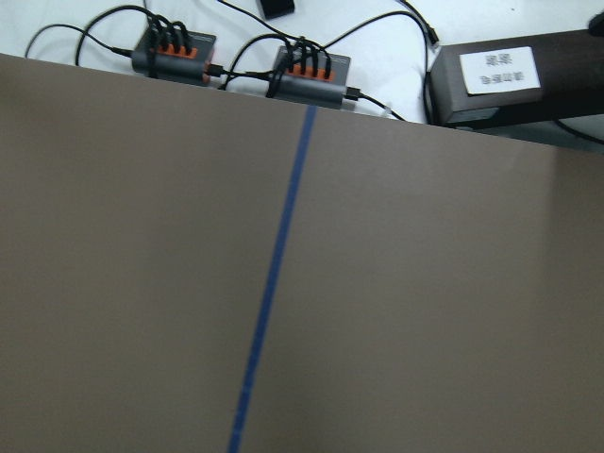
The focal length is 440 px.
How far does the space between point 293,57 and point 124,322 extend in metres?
0.34

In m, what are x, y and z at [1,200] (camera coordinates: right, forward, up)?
(-0.302, 0.436, 0.025)

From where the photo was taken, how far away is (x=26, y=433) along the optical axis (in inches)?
15.68

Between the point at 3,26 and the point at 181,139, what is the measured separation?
0.34 meters

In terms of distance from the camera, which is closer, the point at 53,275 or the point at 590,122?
the point at 53,275

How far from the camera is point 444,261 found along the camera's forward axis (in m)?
0.41

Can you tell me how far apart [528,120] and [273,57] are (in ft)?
1.02

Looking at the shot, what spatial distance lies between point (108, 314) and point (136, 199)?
0.11 metres

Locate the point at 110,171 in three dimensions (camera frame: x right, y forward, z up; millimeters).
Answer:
(-193, 437, 54)

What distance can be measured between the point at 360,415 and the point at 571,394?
190 mm

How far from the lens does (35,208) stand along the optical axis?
43.4cm

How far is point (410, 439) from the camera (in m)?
0.39

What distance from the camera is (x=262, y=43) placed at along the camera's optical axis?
0.55 metres

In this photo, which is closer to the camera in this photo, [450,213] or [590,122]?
[450,213]

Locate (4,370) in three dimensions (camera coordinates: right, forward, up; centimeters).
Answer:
(-28.1, 40.8, -13.7)

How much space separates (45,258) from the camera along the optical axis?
42.5 cm

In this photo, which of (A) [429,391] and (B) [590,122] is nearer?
(A) [429,391]

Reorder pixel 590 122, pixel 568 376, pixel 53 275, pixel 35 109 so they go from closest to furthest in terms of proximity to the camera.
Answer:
pixel 568 376 < pixel 53 275 < pixel 35 109 < pixel 590 122

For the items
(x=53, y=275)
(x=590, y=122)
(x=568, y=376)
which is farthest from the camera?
(x=590, y=122)

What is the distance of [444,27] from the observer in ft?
1.77

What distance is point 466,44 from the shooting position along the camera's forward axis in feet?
1.54

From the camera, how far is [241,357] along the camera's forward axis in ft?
1.32

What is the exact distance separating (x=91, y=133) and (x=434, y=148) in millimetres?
346
